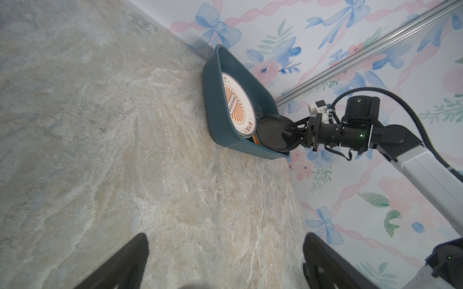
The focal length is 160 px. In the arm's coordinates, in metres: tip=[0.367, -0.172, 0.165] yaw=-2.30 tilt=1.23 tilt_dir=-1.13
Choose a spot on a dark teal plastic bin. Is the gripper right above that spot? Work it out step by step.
Dark teal plastic bin: pixel (221, 113)
Where the gripper would land: (122, 253)
Offset right in the image ≈ 0.091 m
Offset up in the image ≈ 0.228 m
Image right, in the arm's axes = (cos(yaw), sin(yaw)) = (cos(-2.30), sin(-2.30)) = (-0.666, -0.746)
Image up, in the arm's axes = (-sin(yaw), cos(yaw)) = (0.746, -0.666)
Move = offset right * image right + offset up * image up = 0.091 * (-0.666, -0.746) + 0.228 * (0.746, -0.666) = (0.109, -0.220) m
New position = tip + move = (0.367, -0.172) + (0.109, -0.220) = (0.476, -0.392) m
Length of the move = sqrt(0.109^2 + (-0.220)^2) = 0.246 m
Lined up (within 0.02 m)? 0.246 >= 0.02, so no
